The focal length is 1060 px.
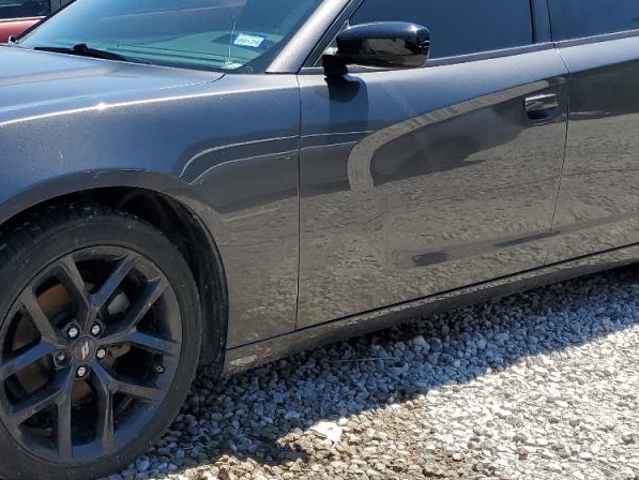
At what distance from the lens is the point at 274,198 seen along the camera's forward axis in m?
3.18

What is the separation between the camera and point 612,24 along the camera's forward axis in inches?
174

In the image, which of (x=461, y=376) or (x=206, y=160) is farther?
(x=461, y=376)

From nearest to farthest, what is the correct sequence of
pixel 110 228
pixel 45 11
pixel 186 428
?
pixel 110 228 < pixel 186 428 < pixel 45 11

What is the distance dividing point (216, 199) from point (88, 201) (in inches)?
15.1

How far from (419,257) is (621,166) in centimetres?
116

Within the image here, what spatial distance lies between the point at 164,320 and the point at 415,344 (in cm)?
148

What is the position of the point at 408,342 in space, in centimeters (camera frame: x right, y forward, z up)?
(35, 427, -40)

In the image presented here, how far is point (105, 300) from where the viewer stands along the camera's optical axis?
2.87 metres

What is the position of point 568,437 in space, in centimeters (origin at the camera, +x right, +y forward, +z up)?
(80, 354, -64)

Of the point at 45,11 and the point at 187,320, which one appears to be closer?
the point at 187,320

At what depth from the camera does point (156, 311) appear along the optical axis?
3.04m

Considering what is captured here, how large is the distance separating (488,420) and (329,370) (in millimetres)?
637

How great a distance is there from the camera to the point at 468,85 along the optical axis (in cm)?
372

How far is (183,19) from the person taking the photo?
3.66m

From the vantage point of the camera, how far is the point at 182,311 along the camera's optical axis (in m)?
3.06

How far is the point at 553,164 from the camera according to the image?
13.2 feet

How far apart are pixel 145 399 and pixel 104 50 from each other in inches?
49.5

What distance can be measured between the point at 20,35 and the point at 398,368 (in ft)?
6.32

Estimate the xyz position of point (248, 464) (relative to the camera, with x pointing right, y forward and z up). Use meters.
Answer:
(-0.22, 3.23, -0.68)

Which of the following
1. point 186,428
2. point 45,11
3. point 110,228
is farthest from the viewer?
point 45,11

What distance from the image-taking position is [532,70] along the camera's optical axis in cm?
395
